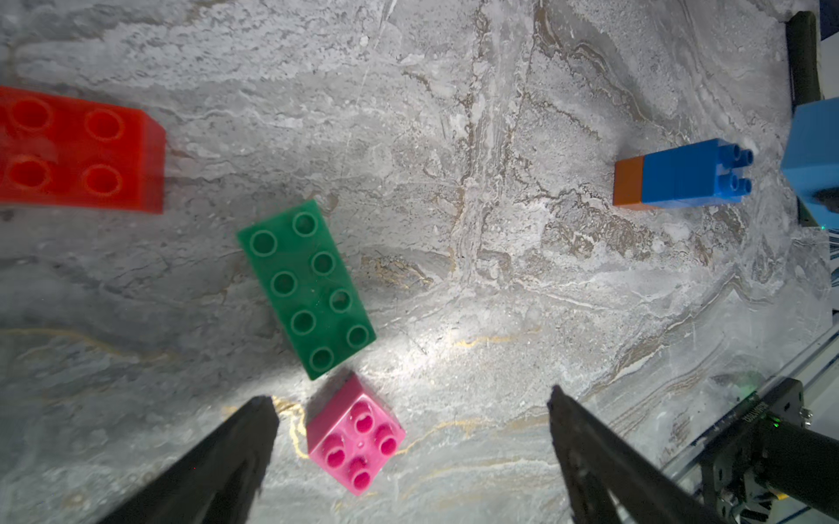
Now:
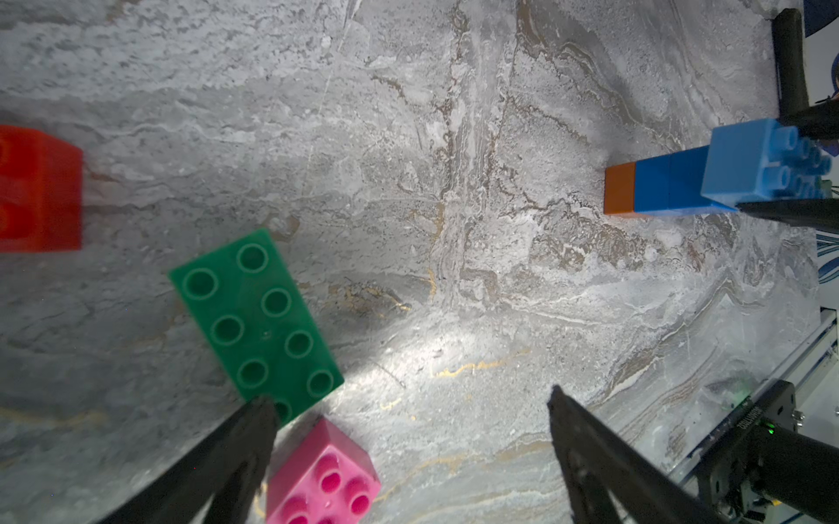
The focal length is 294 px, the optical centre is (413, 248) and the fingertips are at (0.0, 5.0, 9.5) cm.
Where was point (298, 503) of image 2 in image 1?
[336, 440]
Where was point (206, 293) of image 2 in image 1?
[268, 251]
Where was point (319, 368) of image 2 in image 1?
[357, 323]
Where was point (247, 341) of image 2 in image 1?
[299, 295]
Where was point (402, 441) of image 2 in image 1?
[422, 402]
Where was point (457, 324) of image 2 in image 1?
[474, 299]
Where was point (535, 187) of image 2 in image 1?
[548, 177]
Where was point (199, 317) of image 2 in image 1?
[261, 272]
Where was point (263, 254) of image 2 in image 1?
[313, 221]
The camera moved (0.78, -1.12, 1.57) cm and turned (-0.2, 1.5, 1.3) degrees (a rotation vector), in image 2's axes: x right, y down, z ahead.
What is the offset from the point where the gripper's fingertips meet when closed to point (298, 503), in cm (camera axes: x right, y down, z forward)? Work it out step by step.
In image 1: (336, 440)
Lens distortion: small
With the camera's turn undone = (336, 440) rotated by (0.2, -1.5, -1.3) degrees = (332, 442)
Disparity in y = 442 - 503 = -61 px
Pixels from centre = 442 - 248 = 194 px
Depth = (focal length * move down - pixels from centre * move ahead) / disparity = (294 * (-1.12) - 194 * 1.57) / (-61) = (-329.28 - 304.58) / (-61) = -633.86 / (-61) = 10.4 cm
Right of the camera ~ -4.1 cm
Down from the camera ~ 8.5 cm
From the fingertips = (right, down, depth) - fingertips = (-4.1, 8.5, 10.4) - (0.0, 5.0, 9.5) = (-4.1, 3.5, 0.9) cm
Would the fingertips close on that exact spot? no
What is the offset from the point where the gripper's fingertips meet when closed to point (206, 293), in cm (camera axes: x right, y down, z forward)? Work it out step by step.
In image 1: (268, 251)
Lens distortion: small
With the camera's turn undone = (268, 251) rotated by (0.2, -1.5, -1.3) degrees = (258, 253)
Disparity in x = 258 - 206 = 52 px
Pixels from centre = 258 - 413 = -155 px
Depth = (focal length * move right - pixels from centre * move ahead) / disparity = (294 * 0.78 - (-155) * 1.57) / 52 = (229.32 - (-243.35)) / 52 = 472.67 / 52 = 9.1 cm
Right of the camera = (x - centre x) * depth / focal length = (206 - 413) * 9.1 / 294 = -6.4 cm
Down from the camera = (y - centre y) * depth / focal length = (293 - 248) * 9.1 / 294 = 1.4 cm
From the fingertips = (right, down, depth) - fingertips = (-6.4, 1.4, 9.1) - (0.0, 5.0, 9.5) = (-6.4, -3.6, -0.4) cm
Would the fingertips close on that exact spot? no
